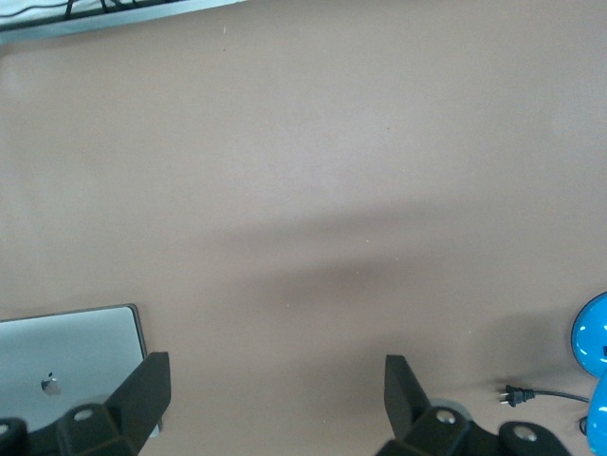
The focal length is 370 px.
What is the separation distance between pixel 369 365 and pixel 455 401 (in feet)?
0.463

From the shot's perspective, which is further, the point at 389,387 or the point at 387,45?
the point at 387,45

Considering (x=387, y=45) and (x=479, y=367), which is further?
(x=479, y=367)

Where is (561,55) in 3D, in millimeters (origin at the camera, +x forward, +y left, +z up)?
(479, -337, 229)

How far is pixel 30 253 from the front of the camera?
1.772 feet

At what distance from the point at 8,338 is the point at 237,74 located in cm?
51.9

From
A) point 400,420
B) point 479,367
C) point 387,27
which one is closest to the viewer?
point 400,420

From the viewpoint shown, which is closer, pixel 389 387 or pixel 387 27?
pixel 389 387

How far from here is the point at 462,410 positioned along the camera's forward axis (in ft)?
1.790

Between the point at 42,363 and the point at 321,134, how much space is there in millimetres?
537

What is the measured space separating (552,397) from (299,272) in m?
0.418

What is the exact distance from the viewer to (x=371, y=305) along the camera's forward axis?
0.530 m

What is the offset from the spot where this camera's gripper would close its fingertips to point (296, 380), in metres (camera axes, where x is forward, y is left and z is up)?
(0.385, 0.003, -0.166)

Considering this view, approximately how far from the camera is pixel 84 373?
54.9 cm

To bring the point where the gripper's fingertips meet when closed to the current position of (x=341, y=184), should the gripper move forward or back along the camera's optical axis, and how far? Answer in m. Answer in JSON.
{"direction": "forward", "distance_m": 0.347}

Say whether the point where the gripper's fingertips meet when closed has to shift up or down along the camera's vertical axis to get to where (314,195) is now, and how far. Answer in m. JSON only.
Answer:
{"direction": "up", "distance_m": 0.108}

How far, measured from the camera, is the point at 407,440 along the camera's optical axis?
3.63 inches

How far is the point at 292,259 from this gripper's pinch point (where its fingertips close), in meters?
0.363

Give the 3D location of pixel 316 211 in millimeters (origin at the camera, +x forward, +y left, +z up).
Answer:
(517, -15, 25)

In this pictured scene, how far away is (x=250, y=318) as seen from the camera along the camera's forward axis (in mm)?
540

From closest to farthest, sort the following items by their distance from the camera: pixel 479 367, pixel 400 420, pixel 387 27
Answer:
pixel 400 420 → pixel 387 27 → pixel 479 367

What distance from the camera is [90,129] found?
51.5cm

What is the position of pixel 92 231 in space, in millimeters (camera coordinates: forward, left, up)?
(533, 312, -3)

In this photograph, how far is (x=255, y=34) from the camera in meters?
0.491

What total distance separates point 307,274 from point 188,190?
20.7 centimetres

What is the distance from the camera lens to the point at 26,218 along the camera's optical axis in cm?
53.4

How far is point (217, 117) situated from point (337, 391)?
17.11 inches
